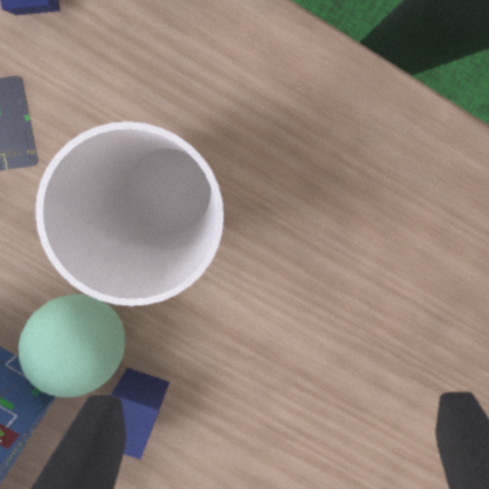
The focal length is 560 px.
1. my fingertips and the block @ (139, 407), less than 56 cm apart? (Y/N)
Y
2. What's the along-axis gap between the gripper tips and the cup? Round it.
The cup is 22 cm ahead.
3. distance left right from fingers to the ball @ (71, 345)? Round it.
Approximately 11 cm left.
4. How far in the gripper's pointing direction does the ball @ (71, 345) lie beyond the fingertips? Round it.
Approx. 16 cm.
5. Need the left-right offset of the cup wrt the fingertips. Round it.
Close to 9 cm left.
